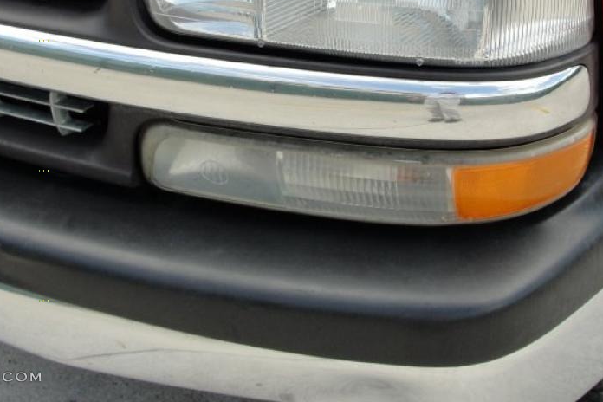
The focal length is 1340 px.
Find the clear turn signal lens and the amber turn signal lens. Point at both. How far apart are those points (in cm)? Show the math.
Clear turn signal lens: pixel (366, 174), depth ≈ 132.8 cm
Amber turn signal lens: pixel (519, 183), depth ≈ 132.4 cm
Gap in the image plane ≈ 15.2 cm
Depth gap = 132.8 - 132.4 = 0.4 cm
Straight-line distance = √(gap in the image plane² + depth gap²) = √(15.2² + 0.4²) = 15.2 cm
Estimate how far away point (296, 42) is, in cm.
130.0
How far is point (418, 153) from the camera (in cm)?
131.7
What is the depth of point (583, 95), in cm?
132.1
